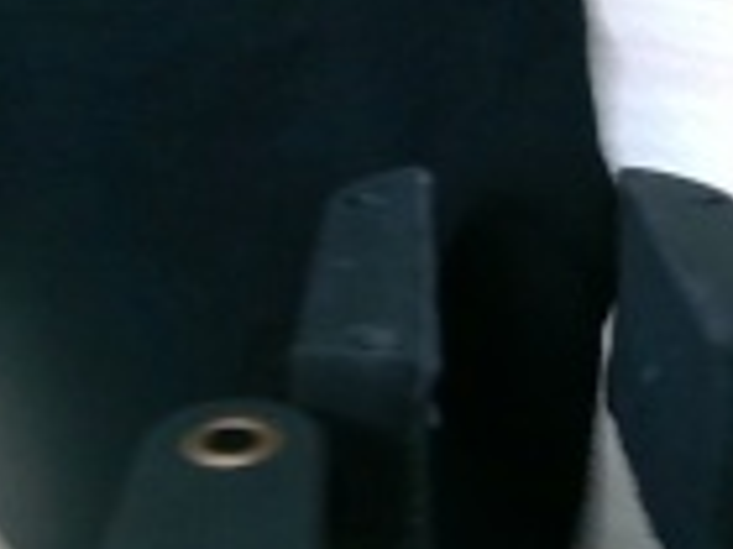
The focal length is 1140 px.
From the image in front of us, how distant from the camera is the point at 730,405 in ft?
0.237

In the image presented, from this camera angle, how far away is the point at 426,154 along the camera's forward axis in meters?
0.146

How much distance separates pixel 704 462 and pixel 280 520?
0.030 meters

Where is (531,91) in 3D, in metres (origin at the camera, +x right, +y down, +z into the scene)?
(0.022, -0.024, 0.148)

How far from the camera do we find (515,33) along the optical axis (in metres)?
0.156

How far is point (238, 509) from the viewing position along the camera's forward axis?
6.4 centimetres

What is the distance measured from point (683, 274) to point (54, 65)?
11.0 centimetres

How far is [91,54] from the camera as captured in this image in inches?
6.45

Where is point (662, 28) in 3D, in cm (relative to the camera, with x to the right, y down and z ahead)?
(4.3, -3.6, 16.2)

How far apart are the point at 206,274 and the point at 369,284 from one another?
6.4 cm

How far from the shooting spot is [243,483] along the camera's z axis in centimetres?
6.6

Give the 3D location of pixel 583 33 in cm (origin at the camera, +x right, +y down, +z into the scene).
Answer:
(3.1, -3.4, 15.6)

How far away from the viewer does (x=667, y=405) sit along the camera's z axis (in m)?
0.083

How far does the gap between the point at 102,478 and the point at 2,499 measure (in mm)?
10

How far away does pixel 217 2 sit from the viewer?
0.544 ft

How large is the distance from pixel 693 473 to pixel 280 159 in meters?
0.087

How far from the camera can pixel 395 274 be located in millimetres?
85

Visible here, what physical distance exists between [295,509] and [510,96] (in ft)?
0.310
